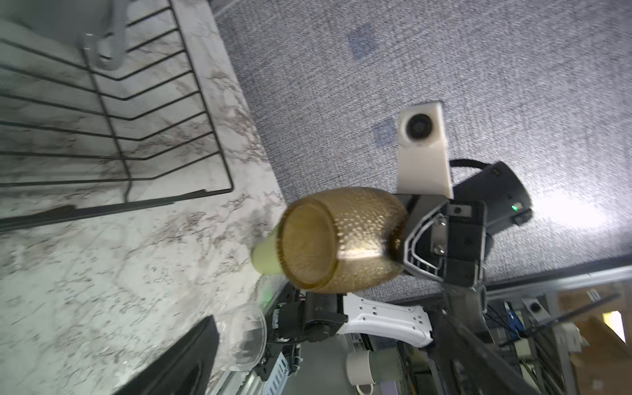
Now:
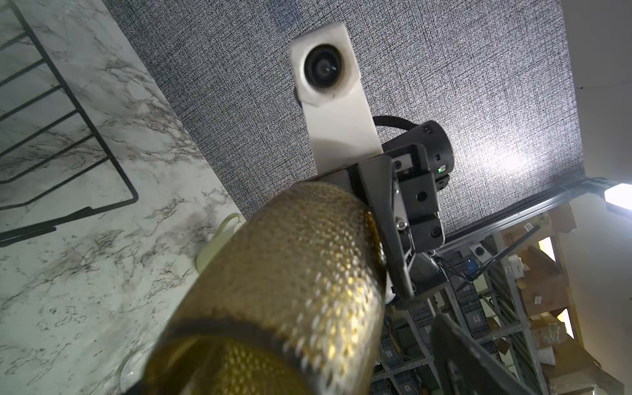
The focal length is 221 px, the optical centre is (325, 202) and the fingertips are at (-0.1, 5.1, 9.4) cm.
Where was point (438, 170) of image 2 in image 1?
[511, 207]
